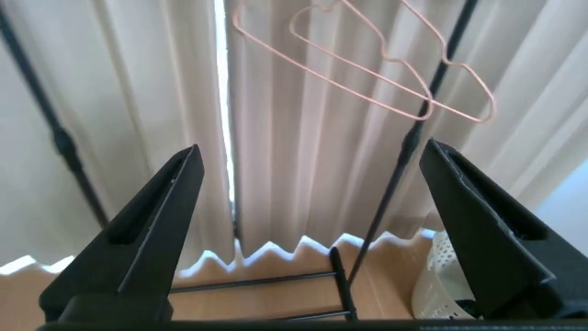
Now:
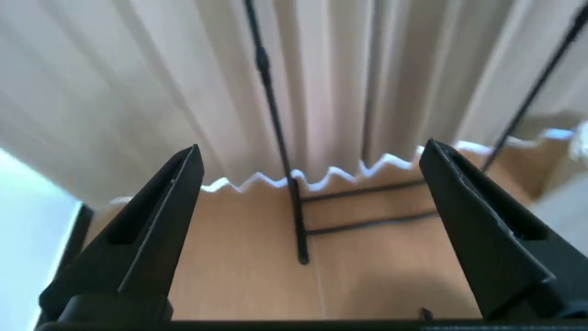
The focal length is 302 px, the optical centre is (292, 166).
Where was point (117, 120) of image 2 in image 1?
out of view
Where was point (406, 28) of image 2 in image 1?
[269, 124]
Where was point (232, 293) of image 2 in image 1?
out of view
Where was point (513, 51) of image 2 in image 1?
[378, 158]
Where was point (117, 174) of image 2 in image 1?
out of view
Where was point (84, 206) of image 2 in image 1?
out of view
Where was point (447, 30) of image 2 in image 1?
[309, 133]
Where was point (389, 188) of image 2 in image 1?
[264, 282]
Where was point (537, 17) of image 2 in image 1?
[392, 133]
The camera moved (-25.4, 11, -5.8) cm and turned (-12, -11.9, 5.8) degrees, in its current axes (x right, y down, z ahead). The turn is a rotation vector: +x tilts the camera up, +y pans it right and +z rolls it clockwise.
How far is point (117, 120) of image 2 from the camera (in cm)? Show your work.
Same point in image 1: out of view, so can't triangulate
Depth by eye ≈ 109.3 cm
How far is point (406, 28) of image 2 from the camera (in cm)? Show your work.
Same point in image 1: (269, 124)
Lens distortion: small
Without the rotation = (269, 124) rotated by (12, 11.9, -5.8) degrees = (325, 56)
Disparity in x = 325 - 406 = -81 px
Pixels from centre = 325 - 292 = 33 px
Depth = (focal length * move right - pixels from centre * move ahead) / disparity = (302 * (-25.4) - 33 * (-5.8)) / (-81) = (-7670.8 - (-191.4)) / (-81) = -7479.4 / (-81) = 92.3 cm
